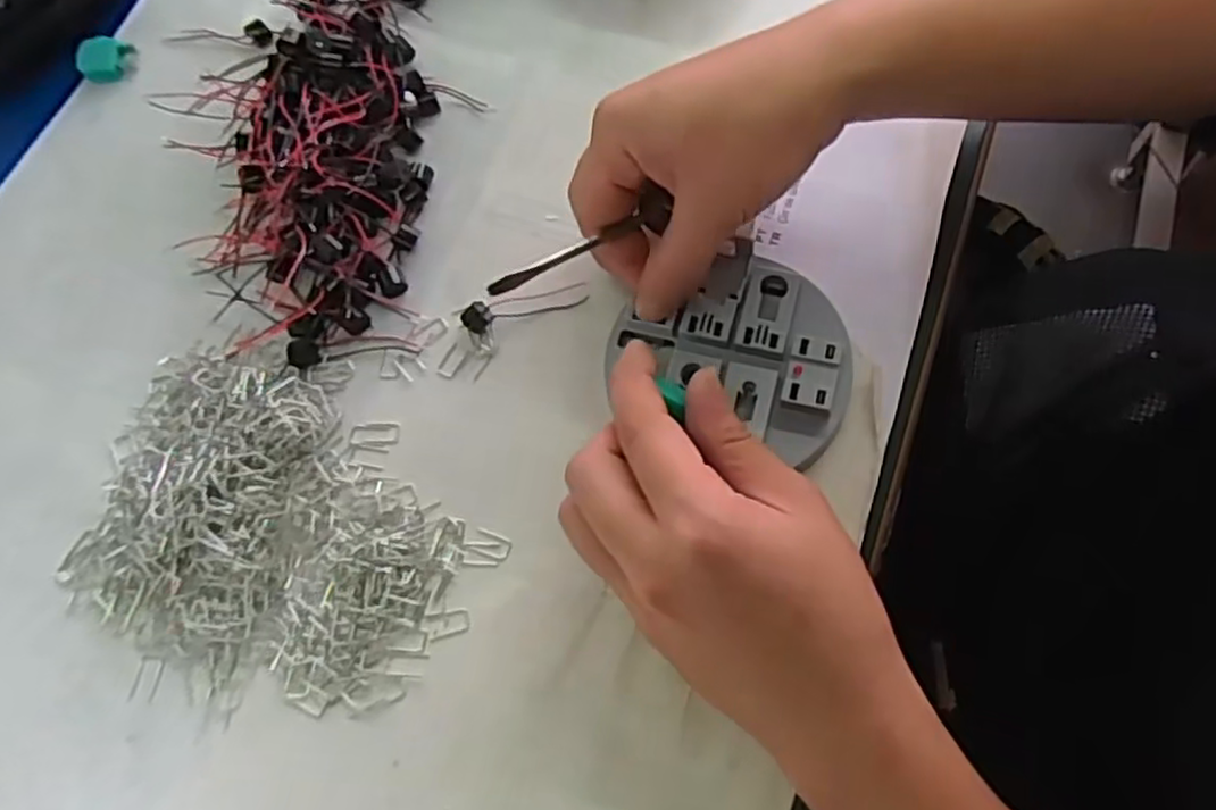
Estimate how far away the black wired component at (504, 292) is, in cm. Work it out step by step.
Opposite edges: (467, 332), (581, 295)
Physical span ≈ 5.4 cm
Span in pixels = sqrt((581 - 467)^2 + (332 - 295)^2) = 120 px
Focal length ≈ 800 px
Depth = focal length * physical span / span in pixels = 800 * 5.4 / 120 = 36.0 cm
